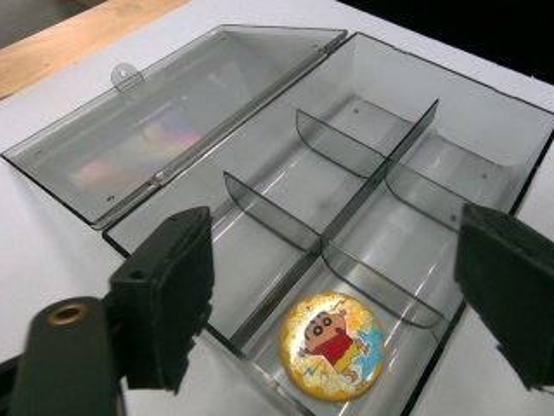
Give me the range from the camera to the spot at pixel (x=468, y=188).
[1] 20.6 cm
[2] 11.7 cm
1
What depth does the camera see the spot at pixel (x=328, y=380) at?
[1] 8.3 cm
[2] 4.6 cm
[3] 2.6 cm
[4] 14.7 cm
4
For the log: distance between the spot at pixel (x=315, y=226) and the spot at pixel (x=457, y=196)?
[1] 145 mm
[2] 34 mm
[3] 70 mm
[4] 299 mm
3
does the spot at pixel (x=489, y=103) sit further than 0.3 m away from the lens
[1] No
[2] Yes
1
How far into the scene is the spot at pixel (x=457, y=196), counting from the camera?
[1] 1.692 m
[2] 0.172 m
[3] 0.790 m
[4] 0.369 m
2
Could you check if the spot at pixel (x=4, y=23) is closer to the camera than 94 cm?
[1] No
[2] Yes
1
